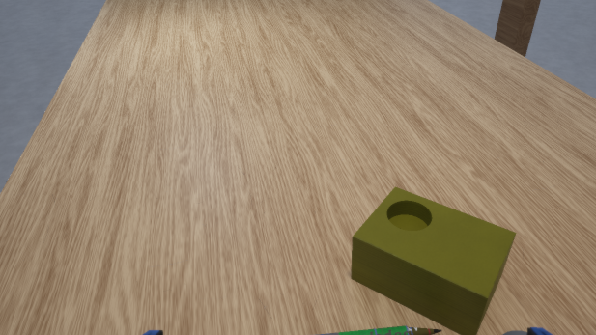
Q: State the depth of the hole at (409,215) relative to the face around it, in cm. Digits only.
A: 1.3
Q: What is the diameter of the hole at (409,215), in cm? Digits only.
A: 3.0
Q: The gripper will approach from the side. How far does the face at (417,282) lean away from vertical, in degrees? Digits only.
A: 0
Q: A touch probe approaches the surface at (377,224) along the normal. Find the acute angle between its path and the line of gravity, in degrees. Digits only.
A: 0
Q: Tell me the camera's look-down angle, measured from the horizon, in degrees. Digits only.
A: 36
